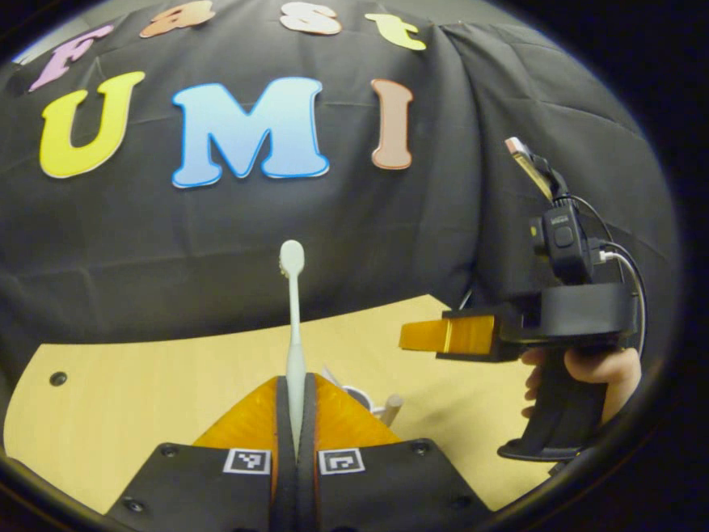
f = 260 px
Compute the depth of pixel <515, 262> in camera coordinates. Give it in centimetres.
82.9
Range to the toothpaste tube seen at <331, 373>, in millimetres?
485
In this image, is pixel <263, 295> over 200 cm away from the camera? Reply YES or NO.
NO.
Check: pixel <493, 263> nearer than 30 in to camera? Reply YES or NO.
NO.
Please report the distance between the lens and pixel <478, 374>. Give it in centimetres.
50.1
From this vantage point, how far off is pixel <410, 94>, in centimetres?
70.6
